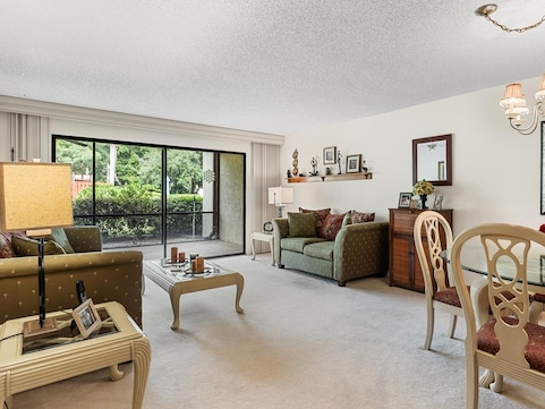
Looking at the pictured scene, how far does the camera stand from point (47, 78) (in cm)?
386

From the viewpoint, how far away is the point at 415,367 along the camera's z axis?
2281 millimetres

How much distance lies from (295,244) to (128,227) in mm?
2786

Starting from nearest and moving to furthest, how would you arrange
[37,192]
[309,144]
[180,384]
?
[37,192]
[180,384]
[309,144]

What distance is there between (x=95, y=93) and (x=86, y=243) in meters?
1.81

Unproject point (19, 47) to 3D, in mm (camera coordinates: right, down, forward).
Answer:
(-2088, -1314, 3051)

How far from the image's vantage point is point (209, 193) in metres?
6.64

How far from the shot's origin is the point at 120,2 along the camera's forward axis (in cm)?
228

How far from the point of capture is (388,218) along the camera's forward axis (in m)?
4.97

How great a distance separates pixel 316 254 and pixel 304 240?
17.2 inches

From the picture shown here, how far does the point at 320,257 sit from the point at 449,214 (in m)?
1.75

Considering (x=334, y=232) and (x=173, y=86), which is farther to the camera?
(x=334, y=232)

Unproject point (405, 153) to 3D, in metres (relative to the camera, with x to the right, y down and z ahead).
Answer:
(1.88, -0.72, 4.70)

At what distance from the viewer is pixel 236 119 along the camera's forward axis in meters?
5.63

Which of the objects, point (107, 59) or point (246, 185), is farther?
point (246, 185)

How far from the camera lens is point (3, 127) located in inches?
186

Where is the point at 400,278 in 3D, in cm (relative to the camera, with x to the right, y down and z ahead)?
(163, 94, 427)

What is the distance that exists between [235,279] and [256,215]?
3492 millimetres

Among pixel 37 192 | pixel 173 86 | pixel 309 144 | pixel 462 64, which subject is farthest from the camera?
pixel 309 144

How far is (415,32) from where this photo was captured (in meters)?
2.48

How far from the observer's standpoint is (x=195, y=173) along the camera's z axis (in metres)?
6.45

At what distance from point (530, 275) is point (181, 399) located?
2061 millimetres

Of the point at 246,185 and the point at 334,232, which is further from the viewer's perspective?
the point at 246,185
